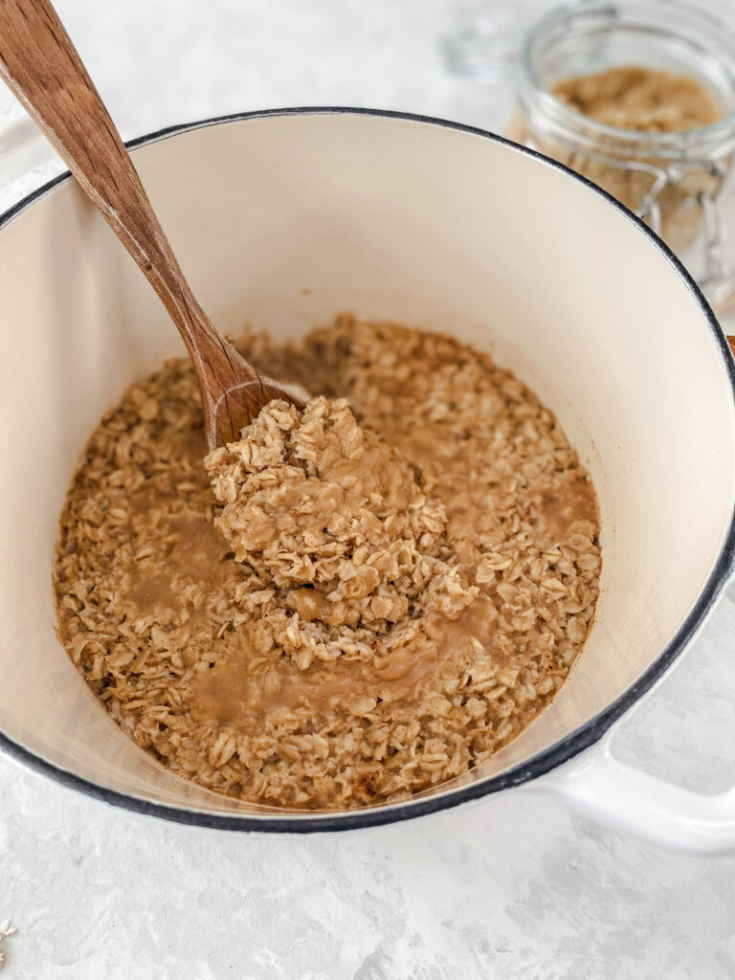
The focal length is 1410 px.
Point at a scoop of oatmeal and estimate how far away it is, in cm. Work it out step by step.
Position in the image: (333, 520)
Edges: (243, 437), (455, 617)
Apparent span = sqrt((455 - 243)**2 + (617 - 437)**2) = 278 px
True span ~ 8.0 cm
Depth = focal length * true span / apparent span = 1410 * 8.0 / 278 = 40.6 cm
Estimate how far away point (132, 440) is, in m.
0.45
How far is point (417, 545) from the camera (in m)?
0.41
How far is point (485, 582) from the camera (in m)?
0.41
